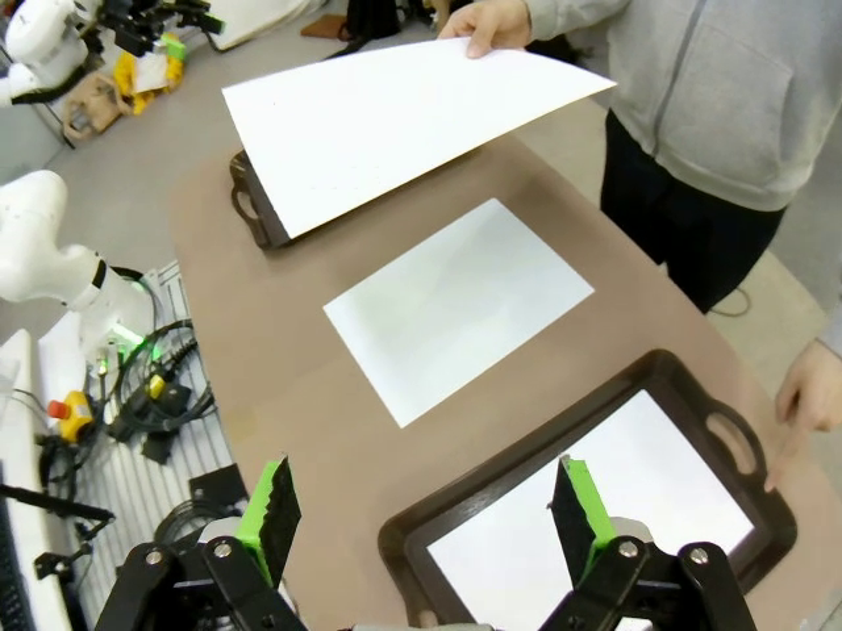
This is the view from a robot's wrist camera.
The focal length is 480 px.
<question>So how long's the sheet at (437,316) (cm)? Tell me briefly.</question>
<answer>Somewhere around 29.3 cm.</answer>
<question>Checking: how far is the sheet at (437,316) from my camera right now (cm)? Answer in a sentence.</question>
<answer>The sheet at (437,316) sits about 60.5 cm away.</answer>
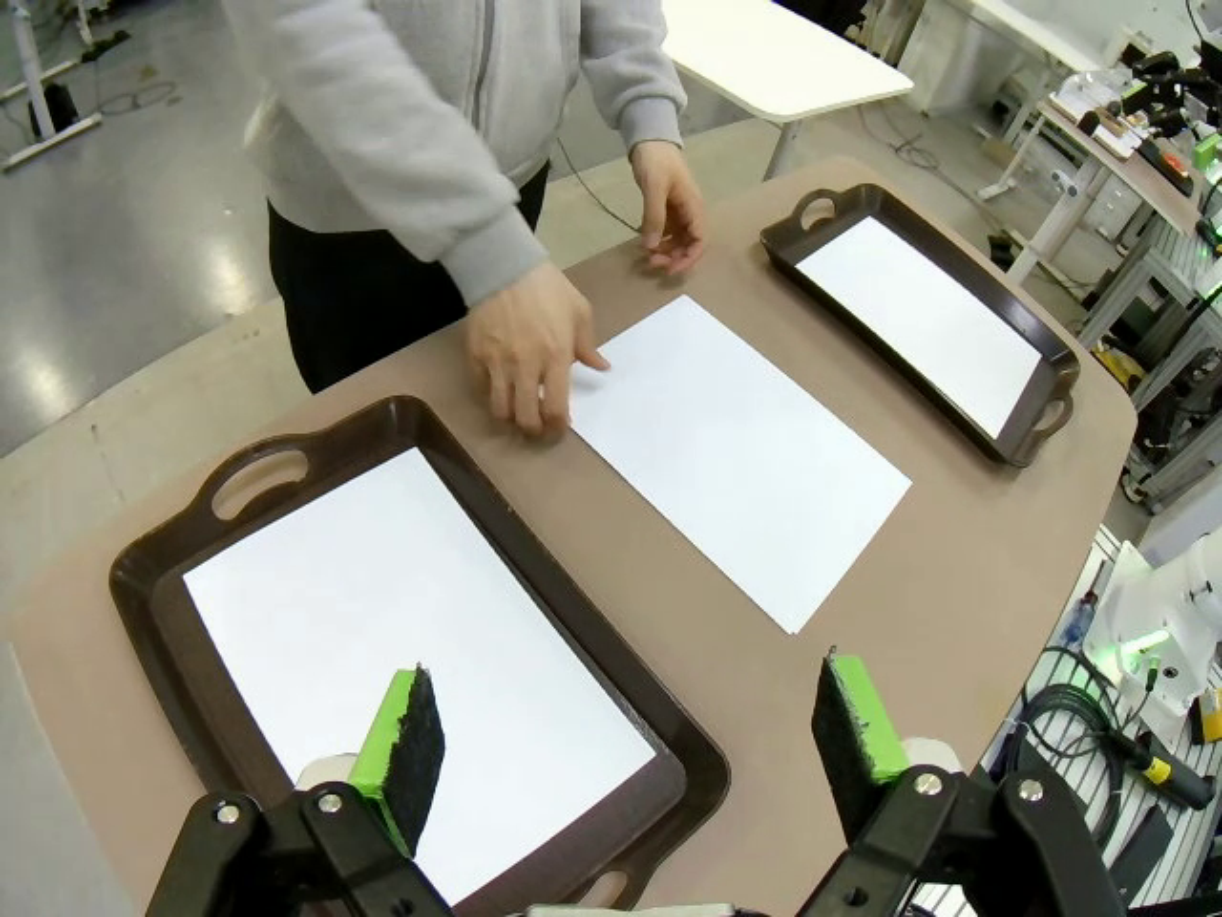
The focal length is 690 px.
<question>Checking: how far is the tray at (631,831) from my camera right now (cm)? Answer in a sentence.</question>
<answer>The tray at (631,831) sits about 41.0 cm away.</answer>
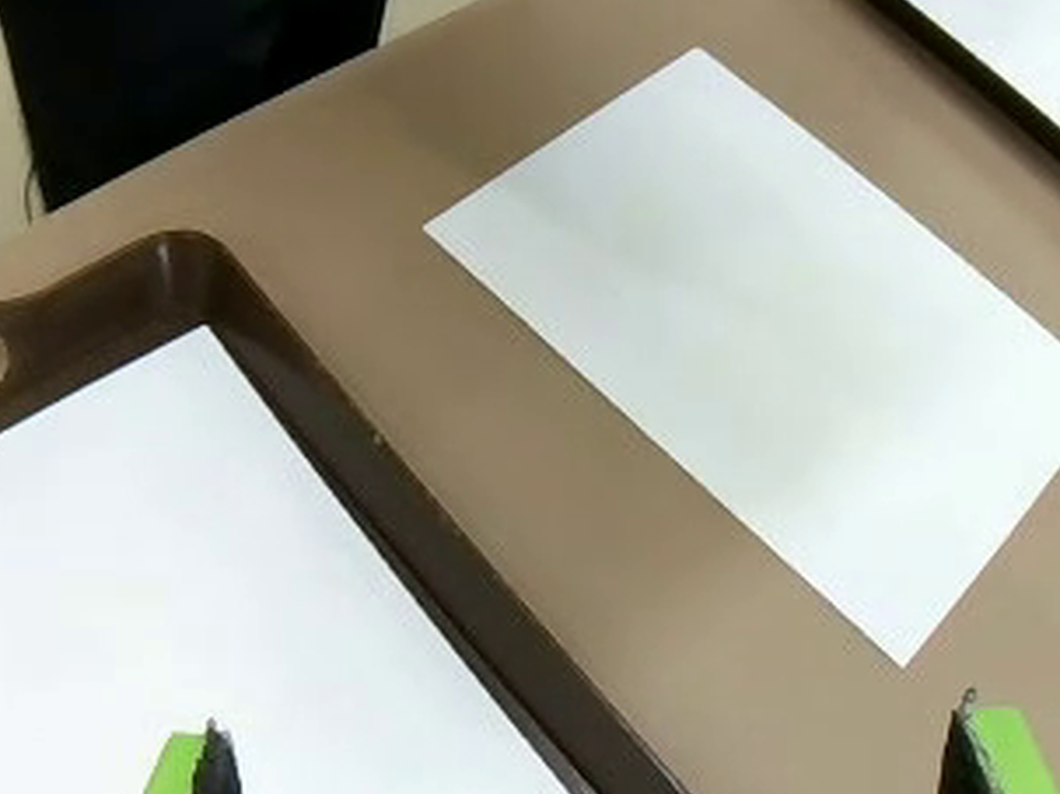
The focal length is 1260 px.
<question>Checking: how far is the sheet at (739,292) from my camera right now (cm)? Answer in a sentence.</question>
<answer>The sheet at (739,292) sits about 60.4 cm away.</answer>
